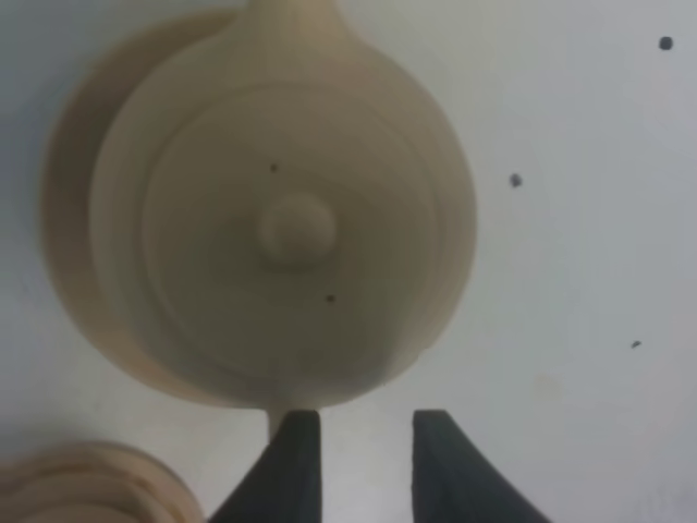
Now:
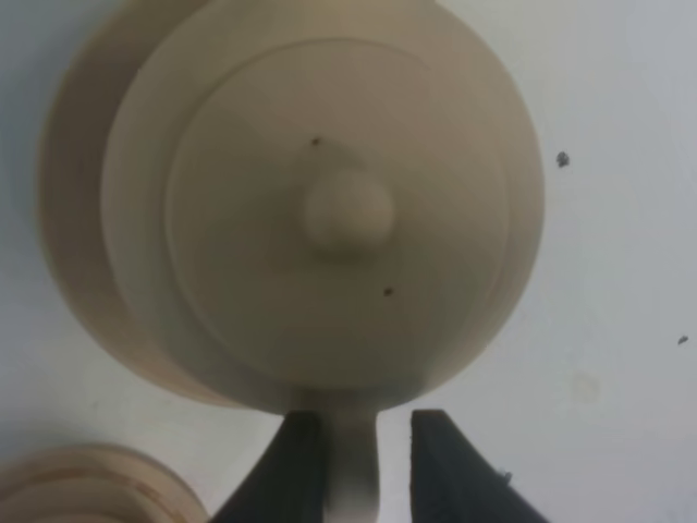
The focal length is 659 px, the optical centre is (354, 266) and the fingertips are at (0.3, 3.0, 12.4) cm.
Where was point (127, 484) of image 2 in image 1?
[126, 478]
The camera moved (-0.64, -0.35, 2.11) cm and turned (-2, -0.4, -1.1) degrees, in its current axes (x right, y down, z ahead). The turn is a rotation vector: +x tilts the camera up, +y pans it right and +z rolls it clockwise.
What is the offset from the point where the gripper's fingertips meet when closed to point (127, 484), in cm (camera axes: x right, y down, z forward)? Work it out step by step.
Same point in image 1: (126, 478)
Lens distortion: small
Without the rotation = (126, 478) rotated by (2, 0.4, 1.1) degrees = (130, 448)
Shift in y = 448 - 484 = -36 px
Pixels from centre = 448 - 266 = 182 px
Depth = (focal length * move down - pixels from centre * move ahead) / shift = (659 * (-0.35) - 182 * 2.11) / (-36) = (-230.65 - 384.02) / (-36) = -614.67 / (-36) = 17.1 cm
Right of the camera = (x - centre x) * depth / focal length = (127 - 354) * 17.1 / 659 = -5.9 cm
Down from the camera = (y - centre y) * depth / focal length = (484 - 266) * 17.1 / 659 = 5.7 cm
From the fingertips = (right, down, depth) - fingertips = (-5.9, 5.7, 17.1) - (0.3, 3.0, 12.4) = (-6.2, 2.7, 4.7) cm
Between the fingers? no
